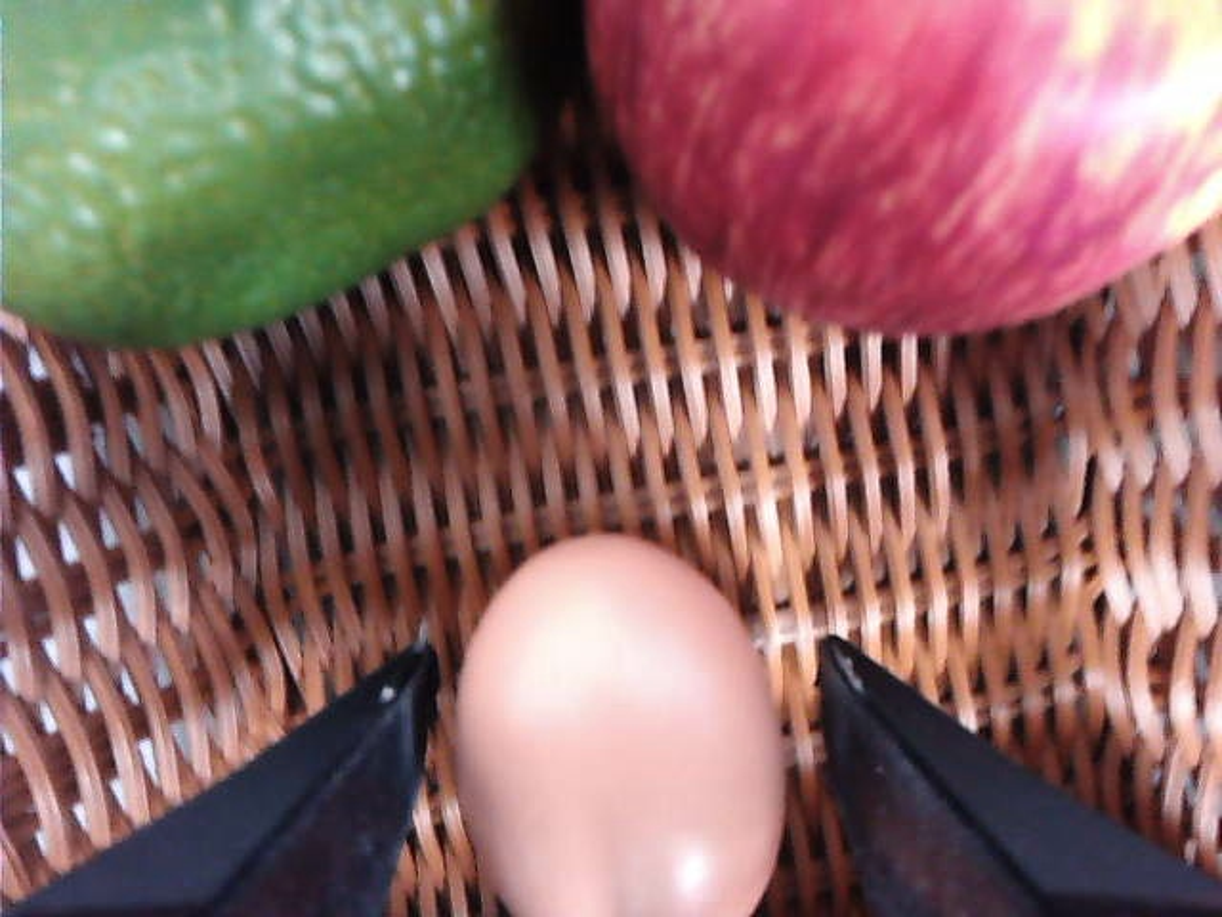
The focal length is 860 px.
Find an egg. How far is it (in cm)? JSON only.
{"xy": [615, 734], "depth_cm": 10.0}
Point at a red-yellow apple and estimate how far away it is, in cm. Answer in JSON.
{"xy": [917, 144], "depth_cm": 6.0}
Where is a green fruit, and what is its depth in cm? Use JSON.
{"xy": [251, 155], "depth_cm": 8.4}
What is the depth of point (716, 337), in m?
0.127
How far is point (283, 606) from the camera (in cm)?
13.6
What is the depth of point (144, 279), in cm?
9.2
